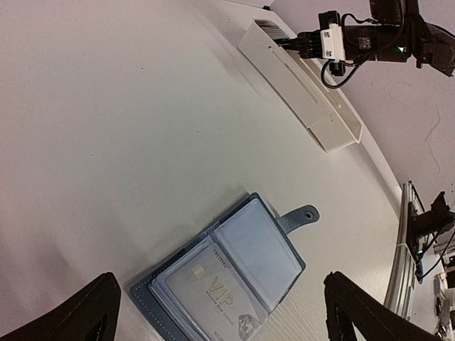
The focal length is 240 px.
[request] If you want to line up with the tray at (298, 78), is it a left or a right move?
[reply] right
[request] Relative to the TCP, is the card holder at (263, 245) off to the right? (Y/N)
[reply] Y
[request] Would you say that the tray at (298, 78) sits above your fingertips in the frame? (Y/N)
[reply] Y
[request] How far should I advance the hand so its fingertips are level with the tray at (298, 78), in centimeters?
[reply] around 31.9 centimeters
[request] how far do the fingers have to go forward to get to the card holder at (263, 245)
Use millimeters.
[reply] around 109 millimeters
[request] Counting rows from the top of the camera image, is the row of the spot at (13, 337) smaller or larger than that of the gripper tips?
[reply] larger
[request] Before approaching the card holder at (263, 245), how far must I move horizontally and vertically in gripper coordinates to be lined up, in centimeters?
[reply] right by 4.1 centimeters / down by 7.8 centimeters
